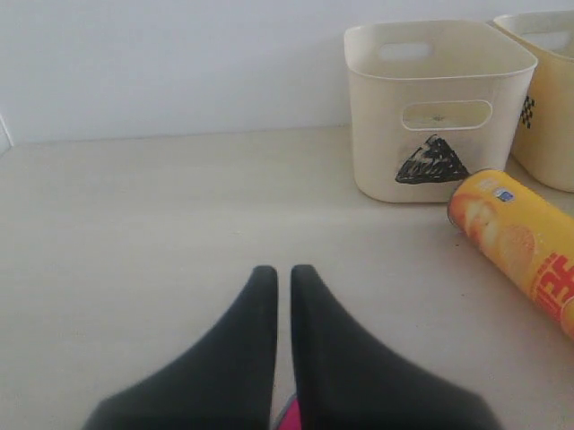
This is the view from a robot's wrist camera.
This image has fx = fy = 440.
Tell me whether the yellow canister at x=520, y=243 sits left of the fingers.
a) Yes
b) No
b

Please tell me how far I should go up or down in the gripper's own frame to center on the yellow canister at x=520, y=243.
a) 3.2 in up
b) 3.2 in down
b

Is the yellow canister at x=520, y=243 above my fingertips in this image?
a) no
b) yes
b

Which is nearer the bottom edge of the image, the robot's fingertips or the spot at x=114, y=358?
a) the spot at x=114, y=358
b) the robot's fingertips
a

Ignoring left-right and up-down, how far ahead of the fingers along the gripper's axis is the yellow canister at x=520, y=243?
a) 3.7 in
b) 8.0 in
b

